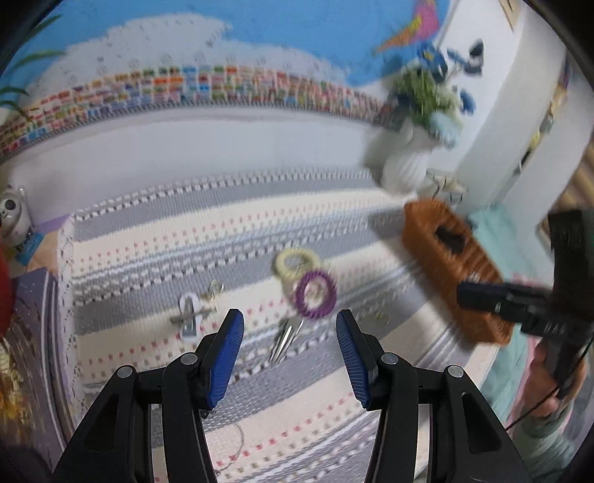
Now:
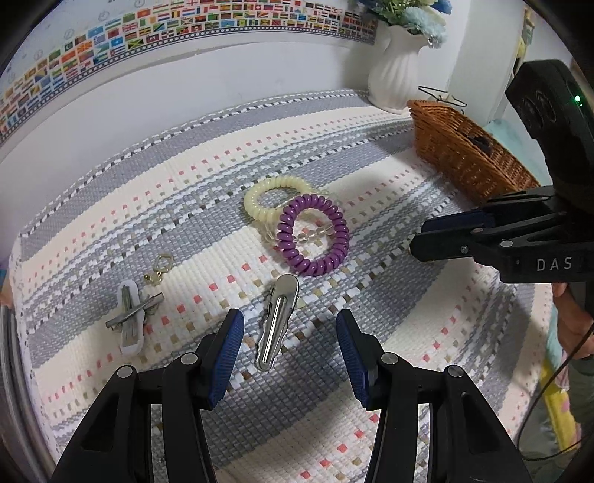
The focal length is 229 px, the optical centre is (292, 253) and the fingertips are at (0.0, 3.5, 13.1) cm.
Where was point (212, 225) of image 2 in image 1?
[251, 270]
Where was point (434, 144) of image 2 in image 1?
[416, 237]
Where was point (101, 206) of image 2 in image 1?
[163, 225]
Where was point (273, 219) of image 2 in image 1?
[292, 279]
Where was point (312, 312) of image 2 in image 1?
[305, 339]
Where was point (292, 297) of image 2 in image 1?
[296, 328]
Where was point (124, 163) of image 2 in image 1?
[185, 195]
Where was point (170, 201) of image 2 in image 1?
[222, 243]
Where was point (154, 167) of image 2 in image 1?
[210, 208]
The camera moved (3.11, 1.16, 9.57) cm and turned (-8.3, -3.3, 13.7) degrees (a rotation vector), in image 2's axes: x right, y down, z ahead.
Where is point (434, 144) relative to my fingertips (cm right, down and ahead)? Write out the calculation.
Match in image 1: (416, 237)
Lens distortion: too large to triangulate
Estimated depth ≈ 20.5 cm
Right of the camera ≈ 16.5 cm
Down from the camera ≈ -12.7 cm
From the fingertips = (right, down, depth) - fingertips = (16.5, -12.7, 20.5) - (0.0, 3.5, 13.1) = (16.5, -16.2, 7.4) cm
Is that point where the fingertips would close? no
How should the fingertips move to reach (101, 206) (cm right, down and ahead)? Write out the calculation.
Match in image 1: (163, 225)
Lens distortion: too large to triangulate
Estimated depth ≈ 16.3 cm
Right of the camera ≈ -18.6 cm
Down from the camera ≈ -4.6 cm
From the fingertips = (right, down, depth) - fingertips = (-18.6, -4.6, 16.3) - (0.0, 3.5, 13.1) = (-18.6, -8.1, 3.2) cm
Is that point where the fingertips would close? no
